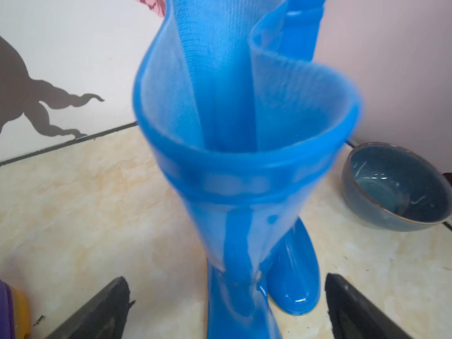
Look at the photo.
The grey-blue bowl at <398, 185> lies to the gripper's right.
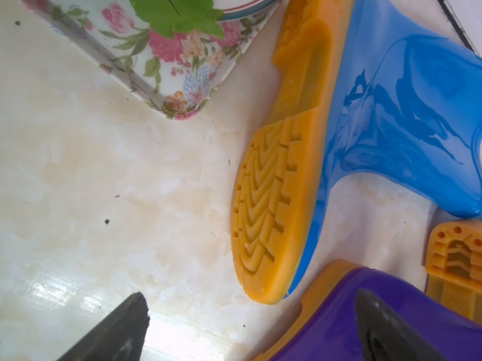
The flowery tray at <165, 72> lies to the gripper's left.
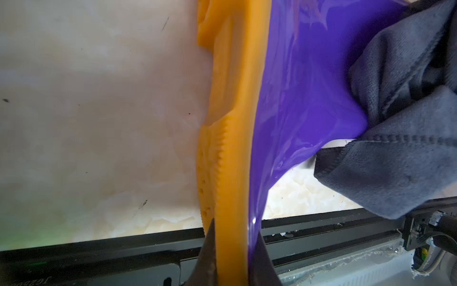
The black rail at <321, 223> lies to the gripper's right.
